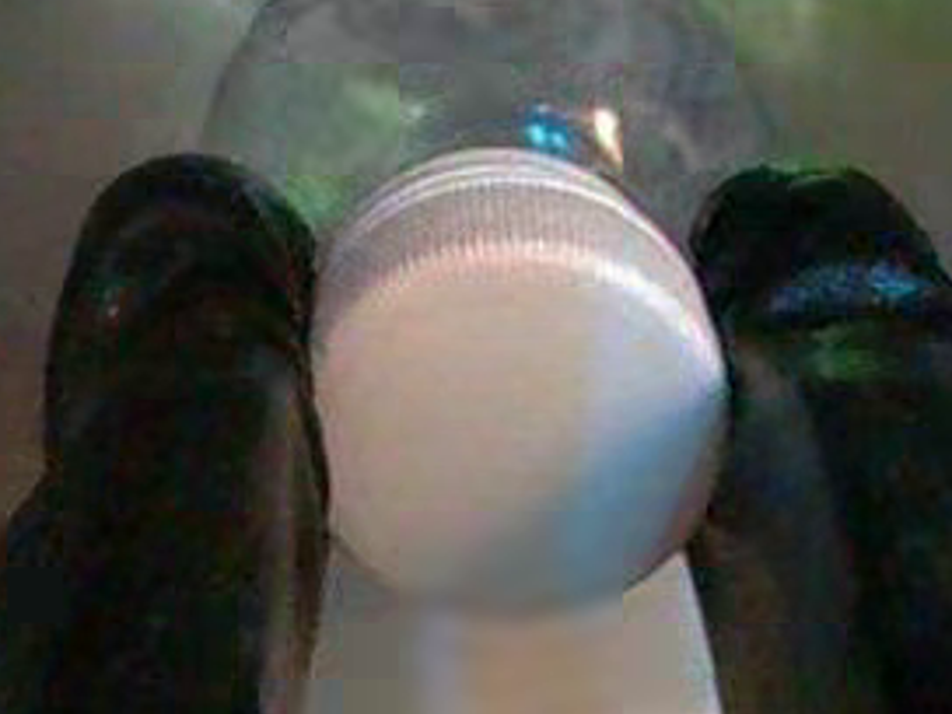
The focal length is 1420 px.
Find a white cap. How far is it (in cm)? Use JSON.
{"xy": [519, 369], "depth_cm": 8.2}
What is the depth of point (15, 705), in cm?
6.0
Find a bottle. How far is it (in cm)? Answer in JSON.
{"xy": [488, 99], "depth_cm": 12.4}
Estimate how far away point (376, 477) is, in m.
0.085
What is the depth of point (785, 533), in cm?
7.4
